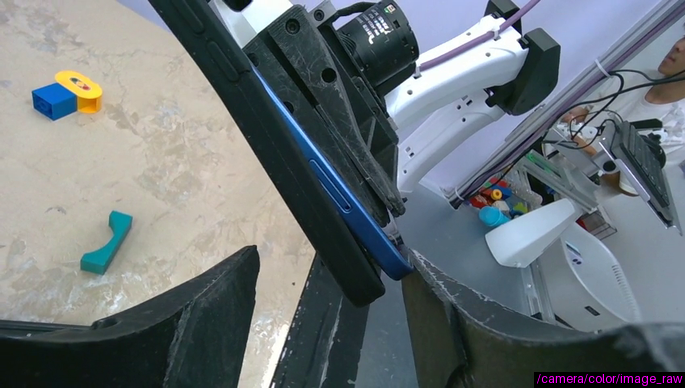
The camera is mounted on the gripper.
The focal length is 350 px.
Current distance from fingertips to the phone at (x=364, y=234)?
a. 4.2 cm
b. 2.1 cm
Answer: a.
